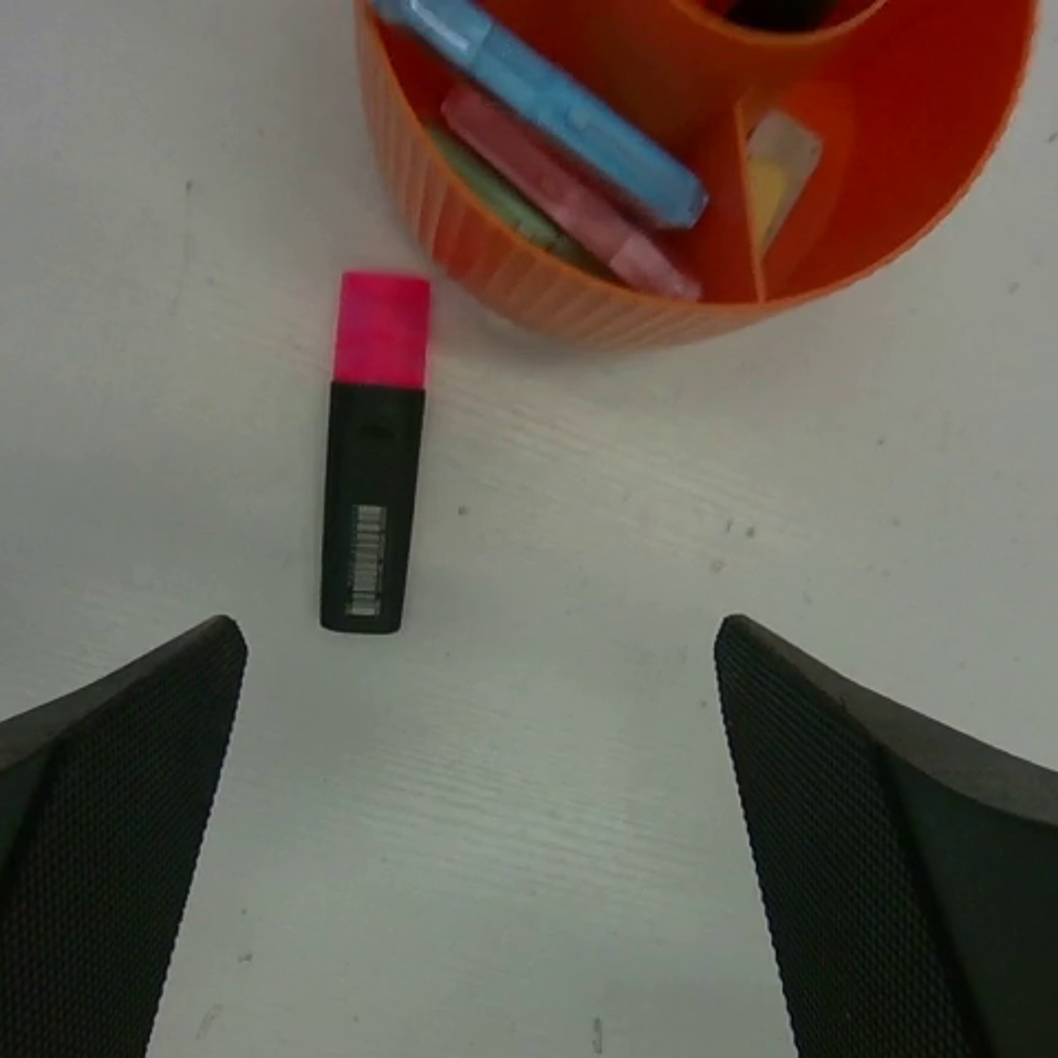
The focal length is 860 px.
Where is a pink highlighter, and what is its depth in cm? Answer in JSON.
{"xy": [382, 318], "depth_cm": 24.4}
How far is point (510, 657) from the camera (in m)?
0.27
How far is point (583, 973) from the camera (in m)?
0.28
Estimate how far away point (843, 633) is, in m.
0.29
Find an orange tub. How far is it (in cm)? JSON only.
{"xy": [907, 87], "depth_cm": 22.4}
